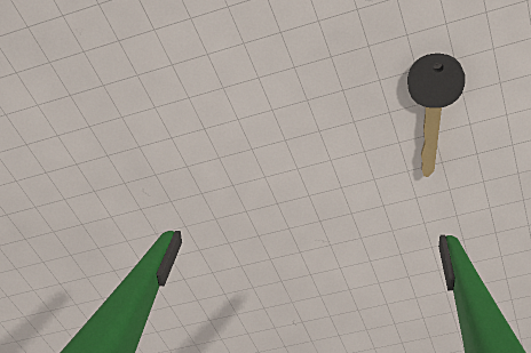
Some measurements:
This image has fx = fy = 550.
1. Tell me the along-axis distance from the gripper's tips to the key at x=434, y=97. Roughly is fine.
6 centimetres
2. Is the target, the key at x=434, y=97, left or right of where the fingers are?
right
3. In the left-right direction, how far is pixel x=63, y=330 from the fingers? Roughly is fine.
left 13 centimetres
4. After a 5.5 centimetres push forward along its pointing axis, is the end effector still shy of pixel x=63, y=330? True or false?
true
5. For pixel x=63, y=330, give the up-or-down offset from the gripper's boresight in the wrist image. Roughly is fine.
down 12 centimetres
